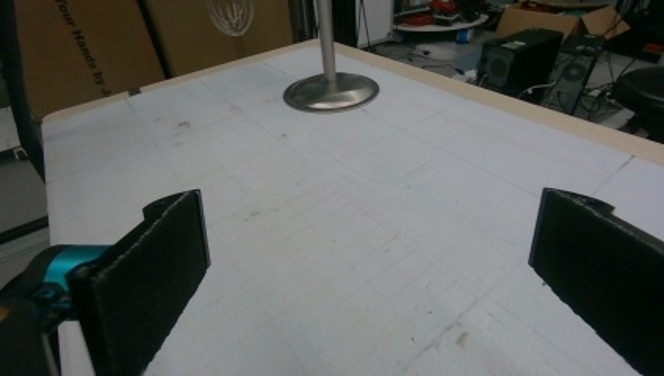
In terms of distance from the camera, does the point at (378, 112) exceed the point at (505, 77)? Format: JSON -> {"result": false}
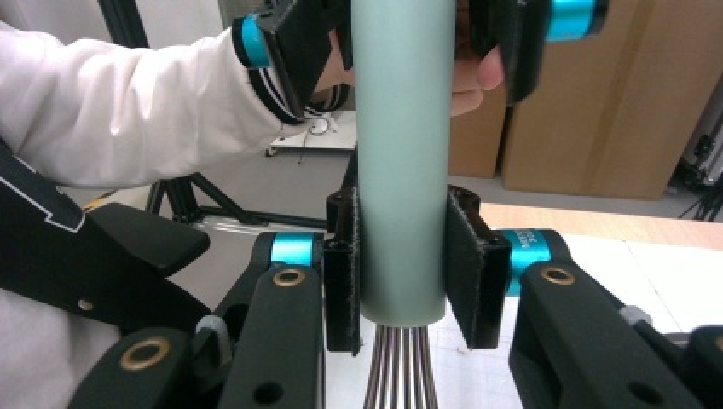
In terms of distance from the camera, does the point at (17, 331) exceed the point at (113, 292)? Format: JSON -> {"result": false}
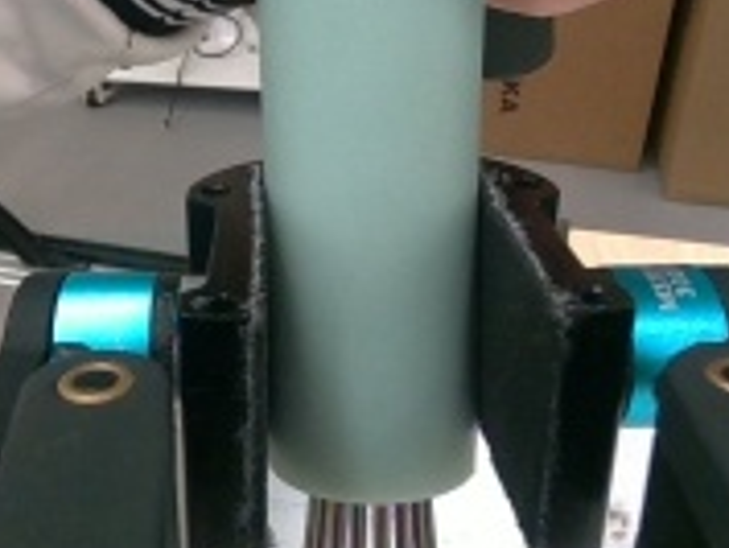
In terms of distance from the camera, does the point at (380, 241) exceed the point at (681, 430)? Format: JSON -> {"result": true}
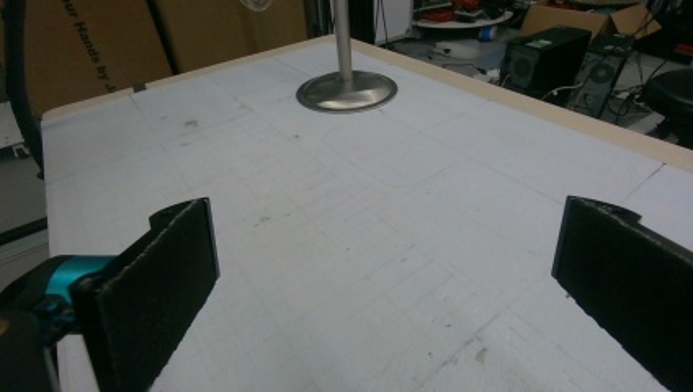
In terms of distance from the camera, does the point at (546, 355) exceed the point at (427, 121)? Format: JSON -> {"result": false}
